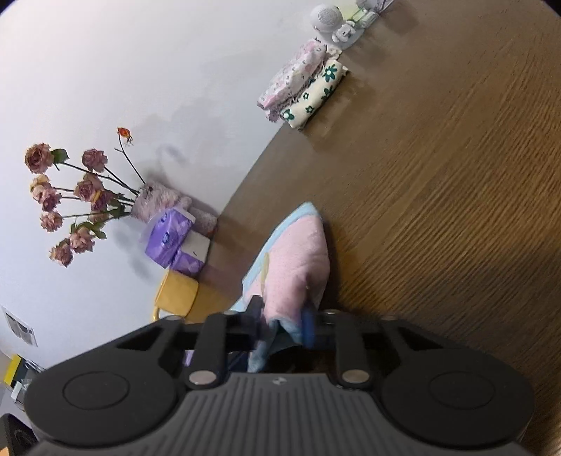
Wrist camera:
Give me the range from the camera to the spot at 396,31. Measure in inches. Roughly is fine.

Approx. 12 inches

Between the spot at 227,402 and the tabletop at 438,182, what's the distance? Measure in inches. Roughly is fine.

Approx. 6 inches

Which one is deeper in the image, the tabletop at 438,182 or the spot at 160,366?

The tabletop at 438,182

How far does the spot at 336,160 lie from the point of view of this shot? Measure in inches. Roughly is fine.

Approx. 11 inches

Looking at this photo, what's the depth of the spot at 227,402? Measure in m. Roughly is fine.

Approx. 0.05 metres

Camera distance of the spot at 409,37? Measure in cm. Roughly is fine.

Approx. 25 centimetres

